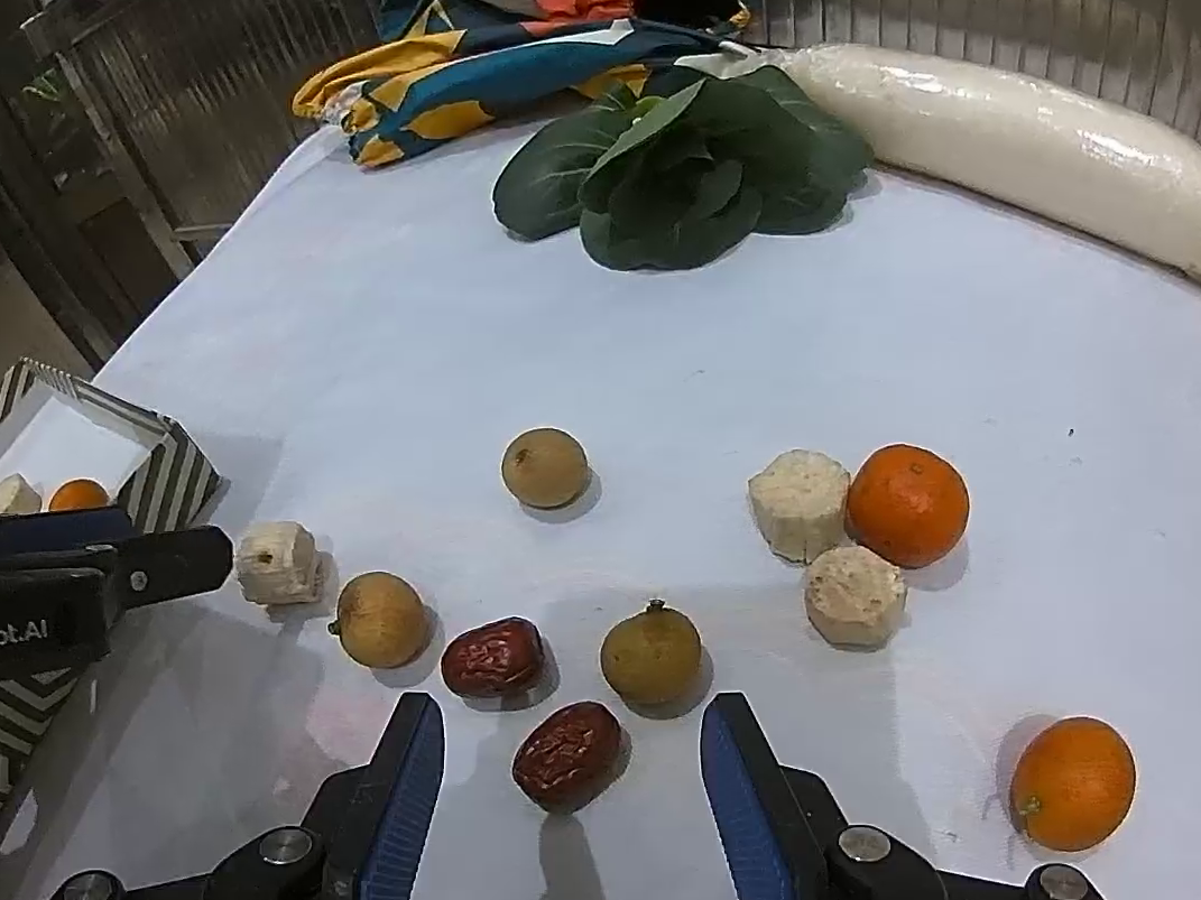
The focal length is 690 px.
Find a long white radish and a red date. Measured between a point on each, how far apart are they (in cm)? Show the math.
Long white radish: at (1050, 164), depth ≈ 22.0 cm
Red date: at (570, 754), depth ≈ 15.9 cm
Gap in the image plane ≈ 31.2 cm
Depth gap = 22.0 − 15.9 = 6.1 cm
Distance = √(gap in the image plane² + depth gap²) = √(31.2² + 6.1²) = 31.8 cm
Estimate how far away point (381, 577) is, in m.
0.190
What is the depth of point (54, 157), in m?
1.245
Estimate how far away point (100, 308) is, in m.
1.597
